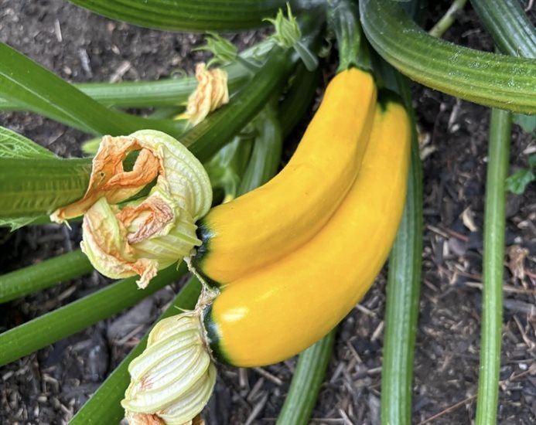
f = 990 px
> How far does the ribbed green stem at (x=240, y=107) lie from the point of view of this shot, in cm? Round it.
62
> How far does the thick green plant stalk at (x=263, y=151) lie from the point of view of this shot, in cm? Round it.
69
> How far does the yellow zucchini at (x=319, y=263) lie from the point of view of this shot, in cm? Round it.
54
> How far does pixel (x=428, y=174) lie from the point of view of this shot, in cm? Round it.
73
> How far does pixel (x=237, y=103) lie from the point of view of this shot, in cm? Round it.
62
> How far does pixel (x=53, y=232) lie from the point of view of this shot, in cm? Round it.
79
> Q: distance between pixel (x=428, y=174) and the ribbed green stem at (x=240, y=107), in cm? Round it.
18
